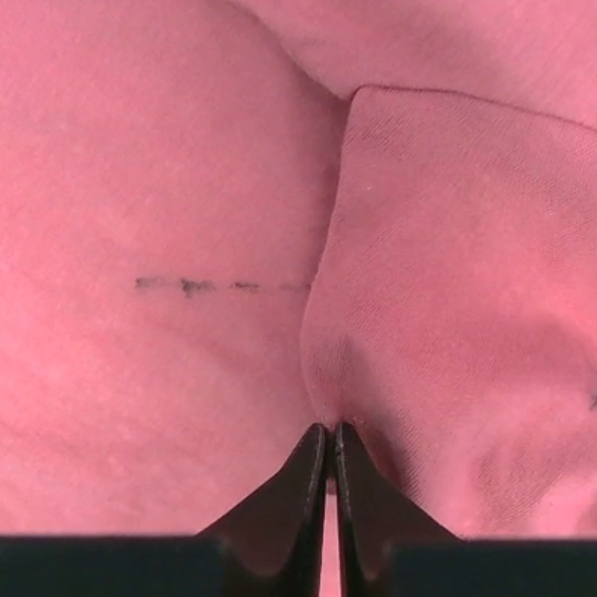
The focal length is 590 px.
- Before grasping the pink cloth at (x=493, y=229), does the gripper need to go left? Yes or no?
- no
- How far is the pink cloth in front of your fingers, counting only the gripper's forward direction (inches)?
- roughly 1.3 in
